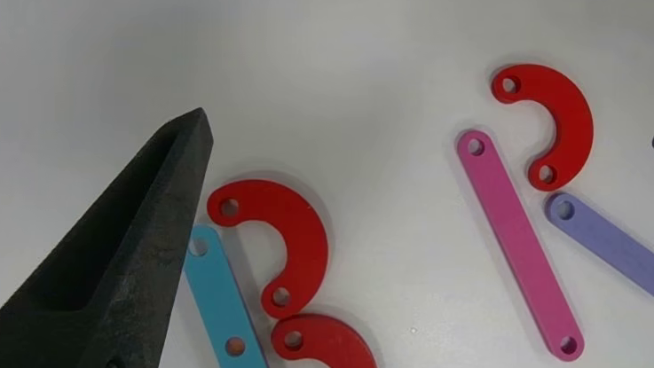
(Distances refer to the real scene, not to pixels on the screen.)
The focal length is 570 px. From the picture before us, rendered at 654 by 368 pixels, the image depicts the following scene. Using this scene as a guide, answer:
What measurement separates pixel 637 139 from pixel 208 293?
238 mm

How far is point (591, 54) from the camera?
11.59 inches

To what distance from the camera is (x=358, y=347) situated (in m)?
0.286

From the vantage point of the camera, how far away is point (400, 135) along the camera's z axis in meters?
0.294

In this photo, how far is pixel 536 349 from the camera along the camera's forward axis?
294 millimetres

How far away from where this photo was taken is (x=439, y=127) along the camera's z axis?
29.4cm

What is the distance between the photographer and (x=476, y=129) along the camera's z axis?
0.966 feet

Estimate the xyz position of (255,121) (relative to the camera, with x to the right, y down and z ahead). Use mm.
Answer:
(-35, -32, 294)

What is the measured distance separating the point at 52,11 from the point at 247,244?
0.495ft

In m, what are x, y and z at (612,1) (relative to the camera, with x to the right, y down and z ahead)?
(0.158, -0.101, 0.294)

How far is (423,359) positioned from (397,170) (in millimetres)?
97

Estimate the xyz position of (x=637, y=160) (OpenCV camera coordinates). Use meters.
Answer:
(0.170, -0.012, 0.294)

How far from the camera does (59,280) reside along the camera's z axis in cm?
8.6

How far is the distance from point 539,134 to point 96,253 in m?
0.254

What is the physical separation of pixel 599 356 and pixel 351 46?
0.210m

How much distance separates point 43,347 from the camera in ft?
0.248

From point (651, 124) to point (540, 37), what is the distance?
0.078m

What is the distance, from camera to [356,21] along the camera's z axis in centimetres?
29.5
